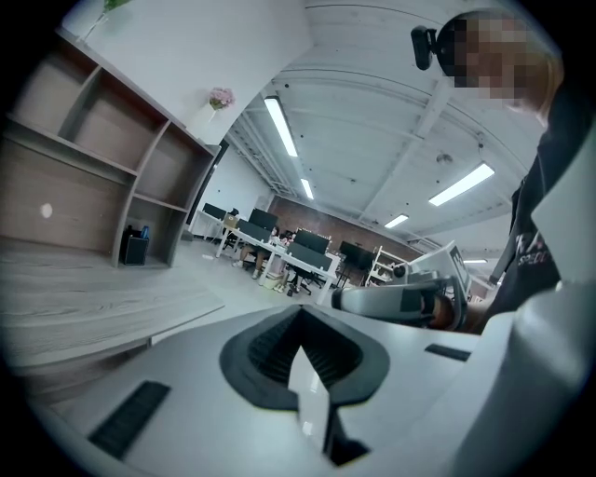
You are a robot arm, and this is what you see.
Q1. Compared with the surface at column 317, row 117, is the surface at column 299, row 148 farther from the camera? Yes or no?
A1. Yes.

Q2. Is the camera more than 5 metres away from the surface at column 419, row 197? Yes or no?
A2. No.

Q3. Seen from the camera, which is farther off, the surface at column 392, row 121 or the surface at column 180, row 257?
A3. surface at column 180, row 257

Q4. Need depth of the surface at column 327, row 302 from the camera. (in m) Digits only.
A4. 2.96

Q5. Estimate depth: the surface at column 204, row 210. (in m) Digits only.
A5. 2.87

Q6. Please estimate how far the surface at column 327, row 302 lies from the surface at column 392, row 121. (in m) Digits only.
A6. 3.36

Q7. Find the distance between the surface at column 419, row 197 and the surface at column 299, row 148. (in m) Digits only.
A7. 2.59

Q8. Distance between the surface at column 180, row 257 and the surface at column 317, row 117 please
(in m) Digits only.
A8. 3.02

